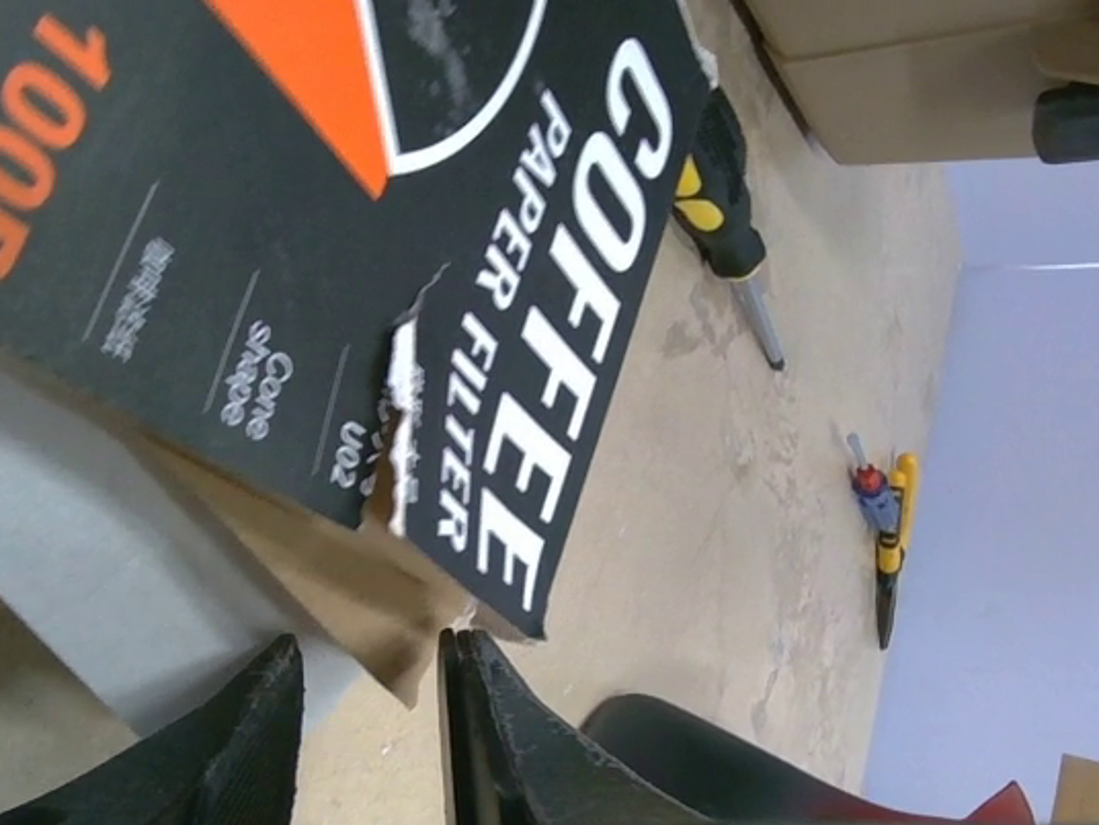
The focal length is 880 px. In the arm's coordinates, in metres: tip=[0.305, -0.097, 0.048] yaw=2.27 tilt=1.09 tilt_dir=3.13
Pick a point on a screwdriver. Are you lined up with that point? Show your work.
Screwdriver: at (710, 204)
Spot straight below the gripper: (384, 645)
Gap right in the image ≈ 0.177 m
Gap up in the image ≈ 0.106 m
Image right, in the arm's axes = (cos(yaw), sin(yaw)) = (cos(2.27), sin(2.27)) = (-0.644, 0.765)
Image up, in the arm's axes = (-sin(yaw), cos(yaw)) = (-0.765, -0.644)
Move = gap right × image right + gap up × image up = 0.177 × (-0.644, 0.765) + 0.106 × (-0.765, -0.644) = (-0.195, 0.067) m
Goal = tip + move = (0.305, -0.097) + (-0.195, 0.067) = (0.110, -0.030) m
Length of the move = √((-0.195)² + 0.067²) = 0.206 m
Lined up (within 0.02 m)? 0.206 ≥ 0.02, so no
